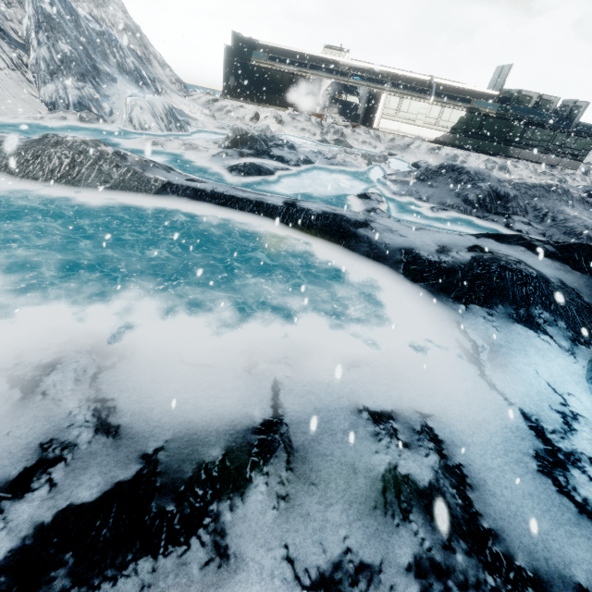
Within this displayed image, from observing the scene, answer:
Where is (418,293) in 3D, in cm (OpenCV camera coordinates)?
(275, -5, 665)

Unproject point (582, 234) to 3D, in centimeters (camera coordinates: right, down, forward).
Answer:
(1118, -240, 1156)

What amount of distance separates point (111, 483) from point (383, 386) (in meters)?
3.41

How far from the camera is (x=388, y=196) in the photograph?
13055 mm

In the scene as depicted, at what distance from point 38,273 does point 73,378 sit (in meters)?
3.06

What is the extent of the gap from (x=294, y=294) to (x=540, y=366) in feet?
15.1

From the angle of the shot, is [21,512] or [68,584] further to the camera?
[21,512]

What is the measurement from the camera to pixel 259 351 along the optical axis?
4543mm

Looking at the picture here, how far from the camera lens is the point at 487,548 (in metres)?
2.62

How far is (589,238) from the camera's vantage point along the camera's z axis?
11430mm

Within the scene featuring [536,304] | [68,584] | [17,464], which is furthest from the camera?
[536,304]

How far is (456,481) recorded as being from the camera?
3186 mm

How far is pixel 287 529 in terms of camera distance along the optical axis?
2516 mm

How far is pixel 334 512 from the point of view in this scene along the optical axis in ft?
8.86

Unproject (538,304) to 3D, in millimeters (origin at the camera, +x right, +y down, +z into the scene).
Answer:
(5181, 188, 6316)

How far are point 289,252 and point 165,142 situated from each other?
959cm

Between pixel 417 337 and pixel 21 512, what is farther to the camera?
pixel 417 337

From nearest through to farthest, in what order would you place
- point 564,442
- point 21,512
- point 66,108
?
point 21,512
point 564,442
point 66,108

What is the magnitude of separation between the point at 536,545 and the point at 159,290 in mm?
6065

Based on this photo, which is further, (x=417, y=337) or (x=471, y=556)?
(x=417, y=337)

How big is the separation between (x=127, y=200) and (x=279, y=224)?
166 inches

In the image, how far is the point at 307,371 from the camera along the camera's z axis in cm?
432

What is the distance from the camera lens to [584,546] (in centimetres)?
286
